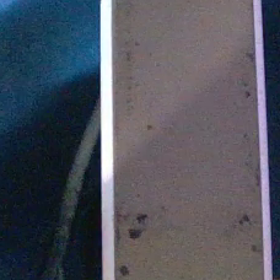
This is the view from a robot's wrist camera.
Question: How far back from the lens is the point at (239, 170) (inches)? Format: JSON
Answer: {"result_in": 3.2}

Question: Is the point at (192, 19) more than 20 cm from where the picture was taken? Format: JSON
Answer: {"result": false}

